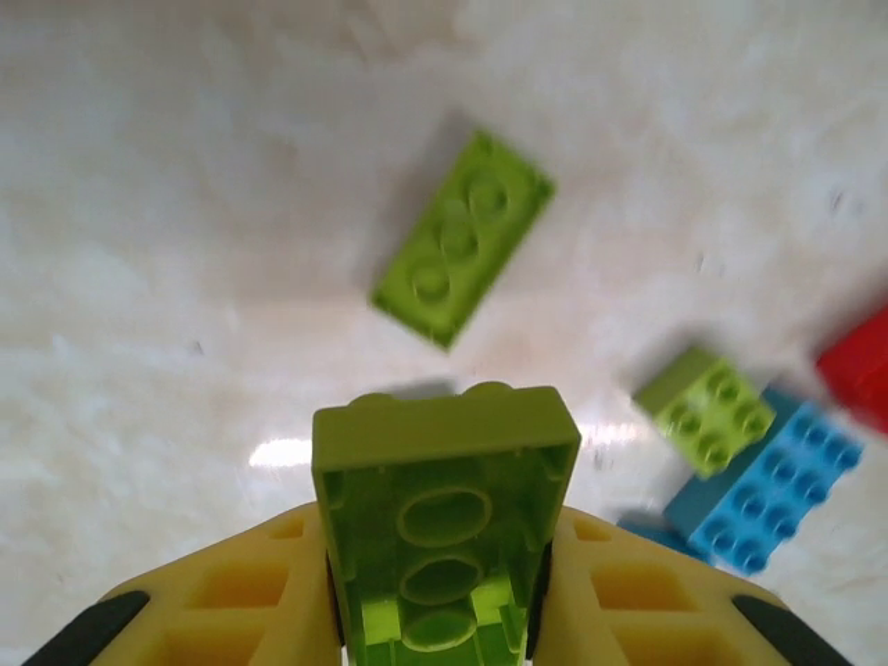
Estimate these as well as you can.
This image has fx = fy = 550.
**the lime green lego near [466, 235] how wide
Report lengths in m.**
Roughly 0.030m.

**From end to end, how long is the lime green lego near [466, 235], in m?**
Best guess, 0.063m.

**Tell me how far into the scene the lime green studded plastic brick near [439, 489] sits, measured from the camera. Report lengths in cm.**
Close to 6.9cm.

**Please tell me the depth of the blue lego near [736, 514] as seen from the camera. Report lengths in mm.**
192mm, roughly.

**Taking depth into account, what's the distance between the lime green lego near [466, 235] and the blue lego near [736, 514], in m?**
I get 0.137m.

